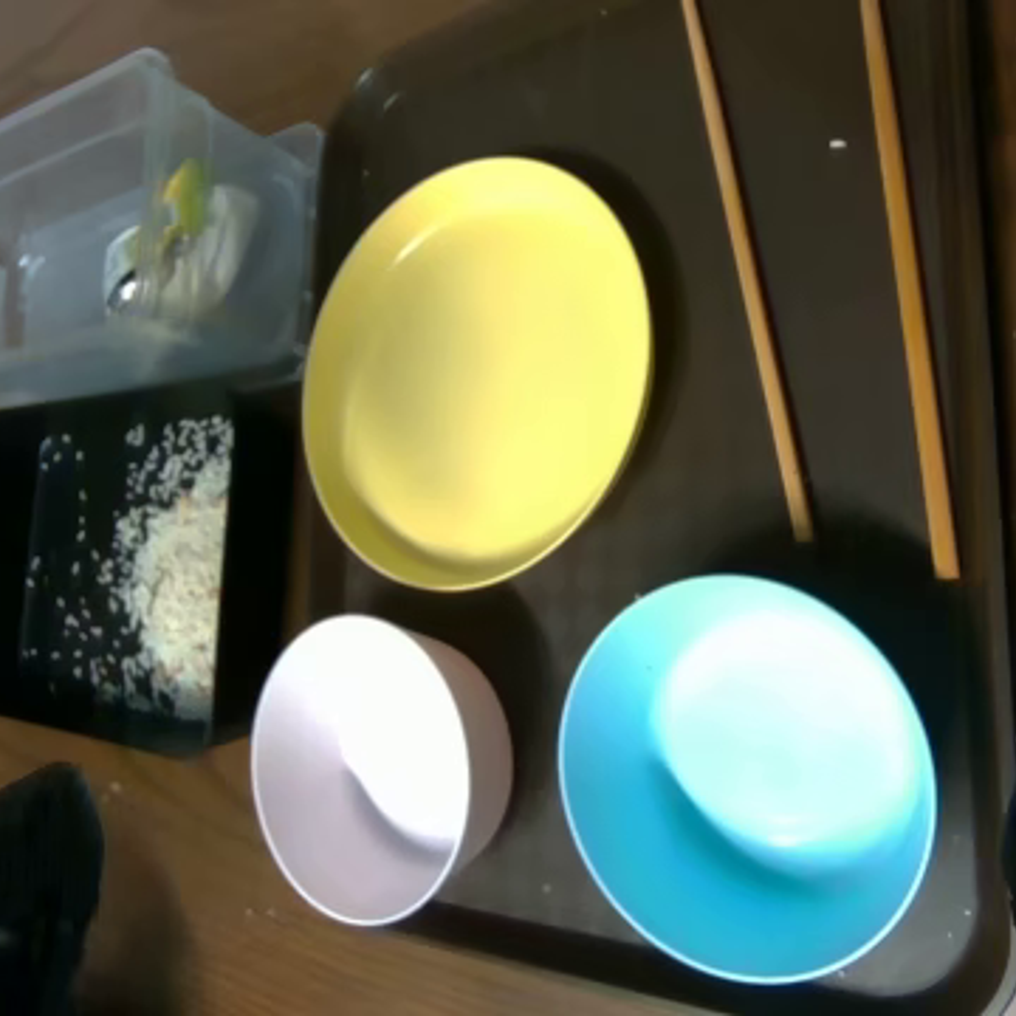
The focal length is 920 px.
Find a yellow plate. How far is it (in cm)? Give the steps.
Position in the image: (475, 379)
Edges: (434, 589), (520, 158)
Size in the image = sqrt((520 - 434)^2 + (589 - 158)^2) = 439 px
Actual size ≈ 18.5 cm
Depth = focal length * actual size / size in the image = 920 * 18.5 / 439 = 38.8 cm
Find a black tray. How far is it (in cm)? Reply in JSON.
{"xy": [551, 83], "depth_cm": 39.8}
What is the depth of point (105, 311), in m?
0.57
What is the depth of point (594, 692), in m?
0.31
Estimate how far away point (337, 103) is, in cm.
48.1
